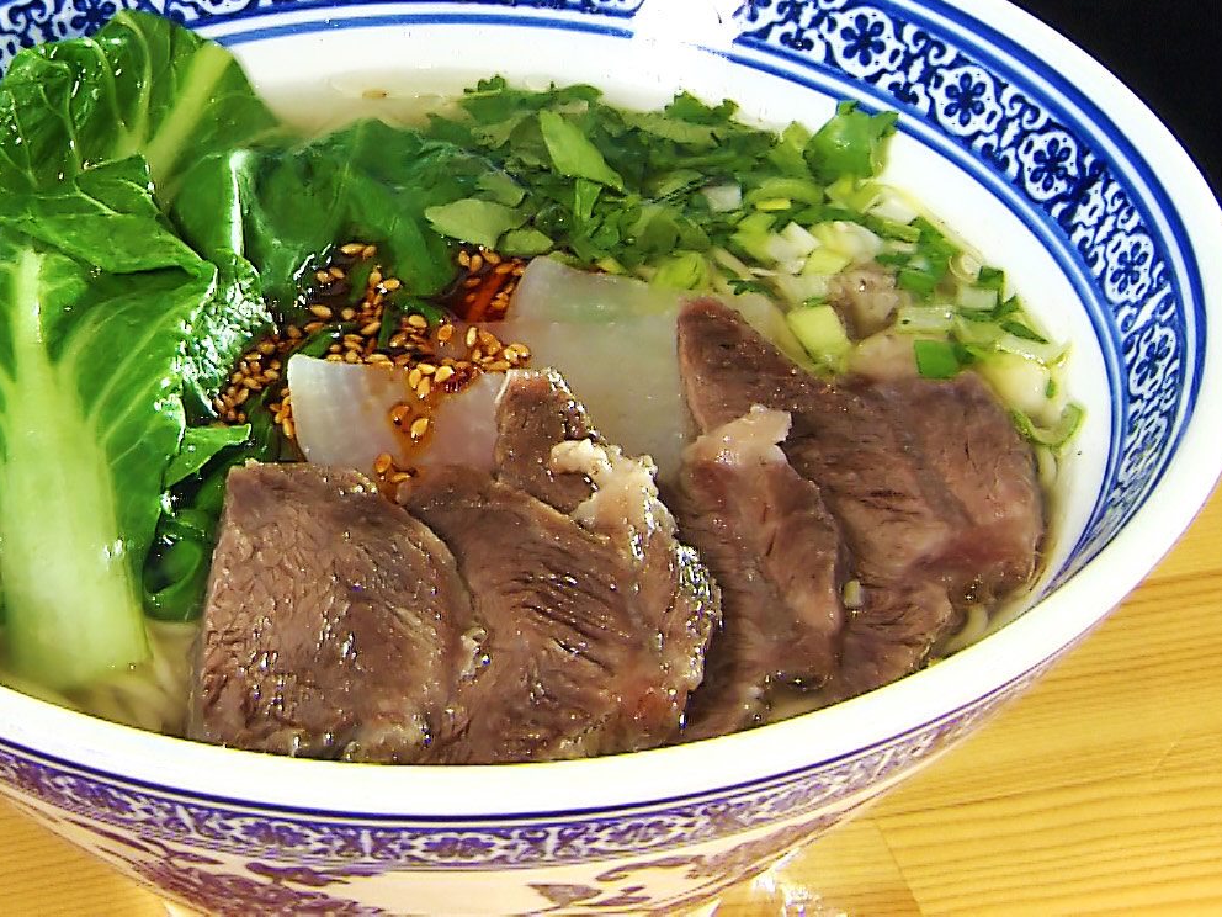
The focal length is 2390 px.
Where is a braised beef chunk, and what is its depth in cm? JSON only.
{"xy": [881, 484], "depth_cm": 35.9}
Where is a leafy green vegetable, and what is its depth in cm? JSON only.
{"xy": [79, 451], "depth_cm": 35.8}
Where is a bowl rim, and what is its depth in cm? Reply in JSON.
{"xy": [536, 778], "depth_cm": 25.9}
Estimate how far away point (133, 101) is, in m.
0.409
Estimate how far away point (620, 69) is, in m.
0.425
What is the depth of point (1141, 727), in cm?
39.9
